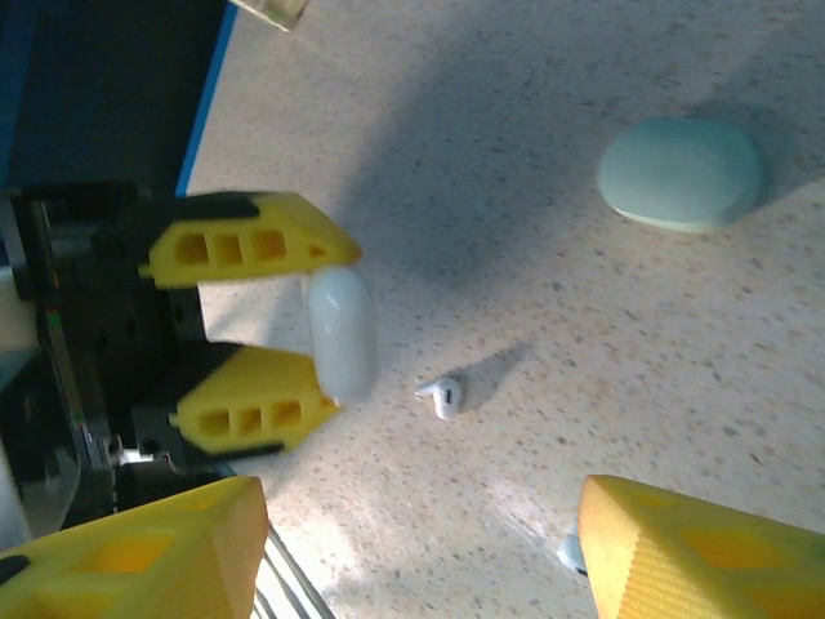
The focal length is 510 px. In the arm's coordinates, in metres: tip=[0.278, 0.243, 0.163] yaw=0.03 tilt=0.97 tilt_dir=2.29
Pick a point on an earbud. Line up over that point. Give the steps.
Earbud: at (445, 390)
Spot straight below the gripper: (680, 462)
Offset right in the picture ~ -0.111 m
Offset up in the picture ~ 0.035 m
Picture right, in the arm's axes = (cos(yaw), sin(yaw)) = (cos(0.03), sin(0.03)) = (1.000, 0.030)
Picture up, in the arm's axes = (-sin(yaw), cos(yaw)) = (-0.030, 1.000)
Move = offset right * picture right + offset up * picture up = -0.111 * (1.000, 0.030) + 0.035 * (-0.030, 1.000) = (-0.112, 0.032) m
New position = tip + move = (0.278, 0.243) + (-0.112, 0.032) = (0.166, 0.275) m
Distance to move = sqrt((-0.112)**2 + 0.032**2) = 0.116 m
Lined up to begin with (within 0.02 m)? 0.116 >= 0.02, so no
